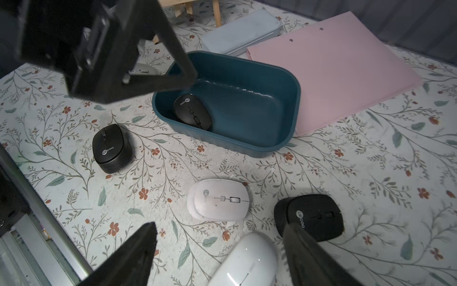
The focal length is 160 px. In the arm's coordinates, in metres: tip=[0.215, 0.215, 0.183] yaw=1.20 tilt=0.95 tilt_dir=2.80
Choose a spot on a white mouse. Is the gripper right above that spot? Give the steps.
White mouse: pixel (218, 198)
Spot straight below the gripper: (227, 231)
Error right in the picture ≈ -0.013 m
Error up in the picture ≈ 0.042 m
Picture right, in the arm's axes = (cos(yaw), sin(yaw)) = (cos(1.20), sin(1.20)) = (0.362, 0.932)
Picture up, in the arm's axes = (-sin(yaw), cos(yaw)) = (-0.932, 0.362)
Move = error right * picture right + error up * picture up = -0.013 * (0.362, 0.932) + 0.042 * (-0.932, 0.362) = (-0.044, 0.003) m
New position = tip + move = (0.215, 0.215) + (-0.044, 0.003) = (0.171, 0.218) m
Distance to move = sqrt((-0.044)^2 + 0.003^2) = 0.044 m
Lined up (within 0.02 m)? 0.044 >= 0.02, so no
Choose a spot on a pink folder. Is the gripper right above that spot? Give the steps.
Pink folder: pixel (348, 70)
Spot straight below the gripper: (227, 231)
Error right in the picture ≈ 0.275 m
Error up in the picture ≈ 0.297 m
Picture right, in the arm's axes = (cos(yaw), sin(yaw)) = (cos(1.20), sin(1.20)) = (0.362, 0.932)
Picture up, in the arm's axes = (-sin(yaw), cos(yaw)) = (-0.932, 0.362)
Move = error right * picture right + error up * picture up = 0.275 * (0.362, 0.932) + 0.297 * (-0.932, 0.362) = (-0.177, 0.364) m
New position = tip + move = (0.215, 0.215) + (-0.177, 0.364) = (0.038, 0.579) m
Distance to move = sqrt((-0.177)^2 + 0.364^2) = 0.405 m
Lined up (within 0.02 m)? 0.405 >= 0.02, so no
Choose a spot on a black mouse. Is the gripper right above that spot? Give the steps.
Black mouse: pixel (111, 147)
Spot straight below the gripper: (227, 231)
Error right in the picture ≈ -0.203 m
Error up in the picture ≈ 0.122 m
Picture right, in the arm's axes = (cos(yaw), sin(yaw)) = (cos(1.20), sin(1.20)) = (0.362, 0.932)
Picture up, in the arm's axes = (-sin(yaw), cos(yaw)) = (-0.932, 0.362)
Move = error right * picture right + error up * picture up = -0.203 * (0.362, 0.932) + 0.122 * (-0.932, 0.362) = (-0.187, -0.145) m
New position = tip + move = (0.215, 0.215) + (-0.187, -0.145) = (0.028, 0.070) m
Distance to move = sqrt((-0.187)^2 + (-0.145)^2) = 0.237 m
Lined up (within 0.02 m)? 0.237 >= 0.02, so no
